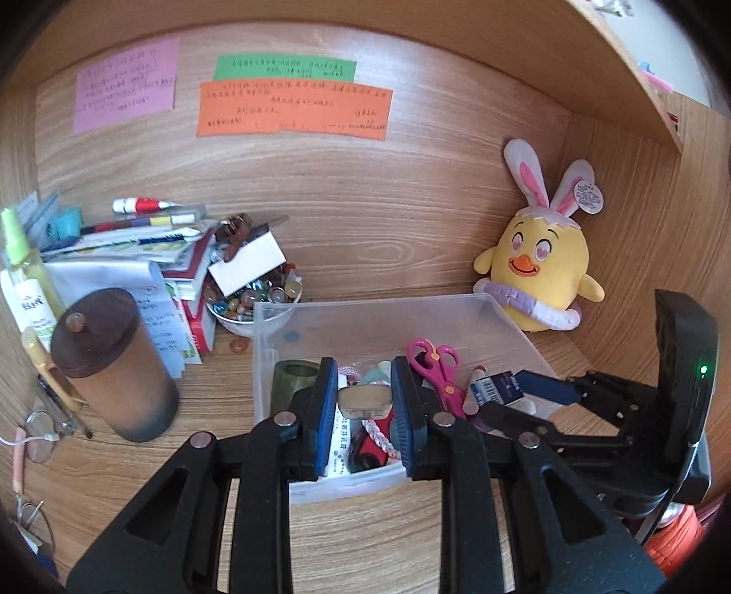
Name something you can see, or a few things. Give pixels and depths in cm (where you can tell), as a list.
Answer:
- spray bottle (23, 274)
- brown lidded cup (114, 361)
- clear plastic bin (384, 306)
- small tan eraser-like block (364, 399): 11.6 cm

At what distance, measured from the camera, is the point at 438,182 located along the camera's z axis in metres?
0.341

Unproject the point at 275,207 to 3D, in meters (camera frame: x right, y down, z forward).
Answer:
(-0.104, -0.102, 0.302)

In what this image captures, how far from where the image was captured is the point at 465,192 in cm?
36.0

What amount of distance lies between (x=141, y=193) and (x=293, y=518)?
357 millimetres

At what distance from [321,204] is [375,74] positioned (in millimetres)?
167

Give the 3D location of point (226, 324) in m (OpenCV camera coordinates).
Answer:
(-0.142, 0.030, 0.260)

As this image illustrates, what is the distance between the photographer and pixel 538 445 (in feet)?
0.199

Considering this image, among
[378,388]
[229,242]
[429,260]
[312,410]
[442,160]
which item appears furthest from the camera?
[429,260]

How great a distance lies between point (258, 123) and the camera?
0.237m

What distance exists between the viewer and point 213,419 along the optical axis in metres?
0.213

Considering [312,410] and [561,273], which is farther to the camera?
[561,273]

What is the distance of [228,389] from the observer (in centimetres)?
24.4

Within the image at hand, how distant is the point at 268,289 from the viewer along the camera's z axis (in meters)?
0.281

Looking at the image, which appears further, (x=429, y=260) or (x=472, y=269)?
(x=472, y=269)

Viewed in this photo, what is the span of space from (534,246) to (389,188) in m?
0.206

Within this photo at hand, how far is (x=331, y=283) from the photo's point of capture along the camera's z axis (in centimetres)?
38.2

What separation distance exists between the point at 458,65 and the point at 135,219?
403 mm
